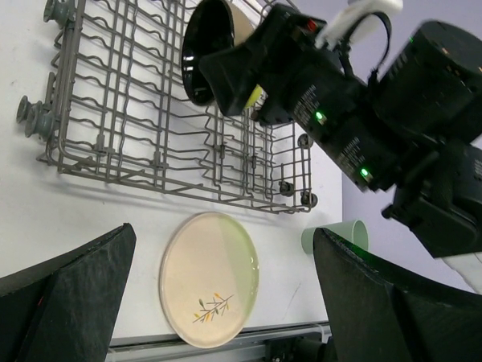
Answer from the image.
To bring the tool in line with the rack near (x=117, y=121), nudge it left.
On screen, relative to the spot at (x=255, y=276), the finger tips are higher.
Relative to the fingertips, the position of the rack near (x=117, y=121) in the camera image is higher.
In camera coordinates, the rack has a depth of 42.5 centimetres.
